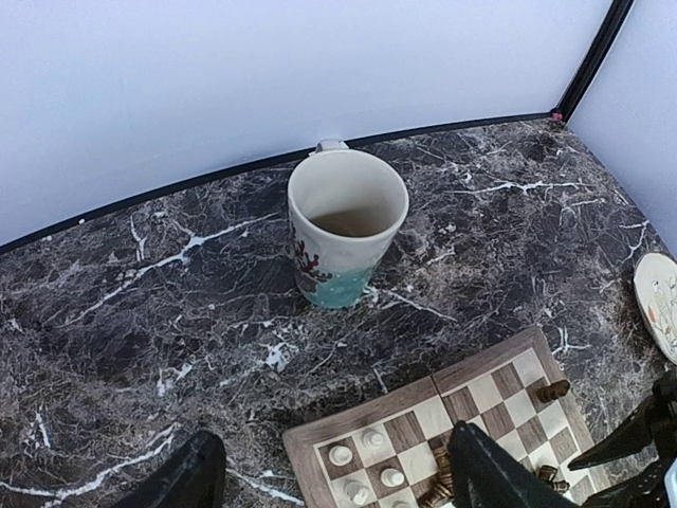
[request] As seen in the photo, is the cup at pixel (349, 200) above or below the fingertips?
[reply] Above.
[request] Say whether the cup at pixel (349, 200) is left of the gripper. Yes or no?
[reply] No.
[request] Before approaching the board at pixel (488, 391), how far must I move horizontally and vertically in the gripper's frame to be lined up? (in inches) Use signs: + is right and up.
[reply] (5.8, -6.1)
